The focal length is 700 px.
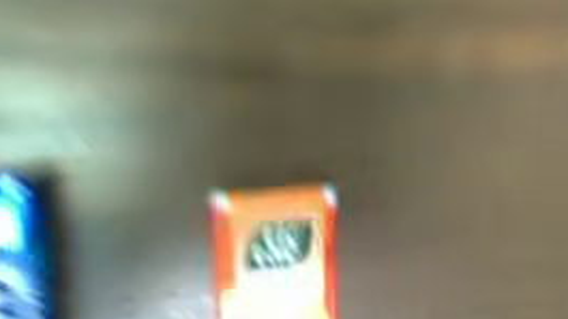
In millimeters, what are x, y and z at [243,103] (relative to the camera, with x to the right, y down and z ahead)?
(-14, -18, 228)

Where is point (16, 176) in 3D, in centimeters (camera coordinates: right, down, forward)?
(-8.5, 0.5, 21.4)

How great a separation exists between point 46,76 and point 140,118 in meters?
0.033

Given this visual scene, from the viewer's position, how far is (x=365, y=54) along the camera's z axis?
23.7 cm

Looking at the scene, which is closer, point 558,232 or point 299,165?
point 299,165

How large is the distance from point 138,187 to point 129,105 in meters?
0.026

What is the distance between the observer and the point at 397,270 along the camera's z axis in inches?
9.53

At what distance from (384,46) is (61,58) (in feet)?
0.353

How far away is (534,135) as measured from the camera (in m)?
0.251

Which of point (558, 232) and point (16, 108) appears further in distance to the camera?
point (558, 232)

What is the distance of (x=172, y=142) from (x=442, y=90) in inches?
3.72

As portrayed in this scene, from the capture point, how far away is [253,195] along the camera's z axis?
21.1 centimetres

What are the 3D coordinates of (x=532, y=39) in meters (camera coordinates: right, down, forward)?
(0.087, -0.043, 0.250)

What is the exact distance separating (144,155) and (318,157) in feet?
0.189

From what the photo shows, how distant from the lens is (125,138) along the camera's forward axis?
0.221 metres

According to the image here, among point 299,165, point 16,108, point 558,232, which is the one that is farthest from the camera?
point 558,232

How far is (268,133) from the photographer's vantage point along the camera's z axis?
0.757 ft

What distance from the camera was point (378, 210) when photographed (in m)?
0.240

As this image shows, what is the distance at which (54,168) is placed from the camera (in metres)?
0.216

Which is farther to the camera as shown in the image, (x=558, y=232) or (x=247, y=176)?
(x=558, y=232)

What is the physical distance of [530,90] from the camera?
25.0 centimetres

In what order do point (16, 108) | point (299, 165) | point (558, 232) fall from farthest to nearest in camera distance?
point (558, 232)
point (299, 165)
point (16, 108)
